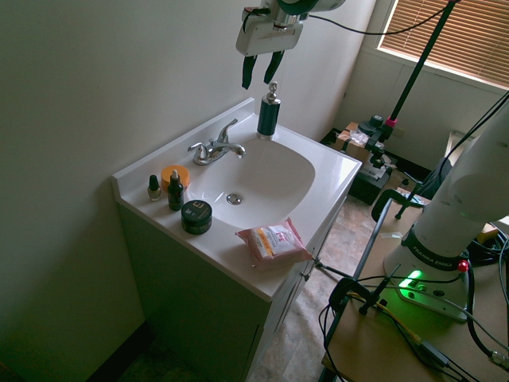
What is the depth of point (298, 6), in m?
0.571
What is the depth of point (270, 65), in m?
0.847
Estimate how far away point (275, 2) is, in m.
0.676
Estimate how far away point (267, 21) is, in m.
0.698
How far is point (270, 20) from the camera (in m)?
0.701
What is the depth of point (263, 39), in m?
0.723
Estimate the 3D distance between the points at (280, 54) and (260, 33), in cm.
12.7
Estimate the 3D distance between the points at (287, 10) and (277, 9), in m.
0.105
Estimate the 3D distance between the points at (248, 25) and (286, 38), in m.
0.143
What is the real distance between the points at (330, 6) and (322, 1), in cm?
5.7
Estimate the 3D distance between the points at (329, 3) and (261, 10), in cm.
15.1
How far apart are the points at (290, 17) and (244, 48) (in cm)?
12.4
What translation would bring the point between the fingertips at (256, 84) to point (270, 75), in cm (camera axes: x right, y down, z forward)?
3.9, -2.8, 0.6
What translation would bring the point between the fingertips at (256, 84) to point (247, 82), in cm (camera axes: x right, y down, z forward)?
-2.3, 1.0, -4.8
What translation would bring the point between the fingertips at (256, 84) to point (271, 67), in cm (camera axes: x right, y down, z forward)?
4.1, -4.5, -0.6
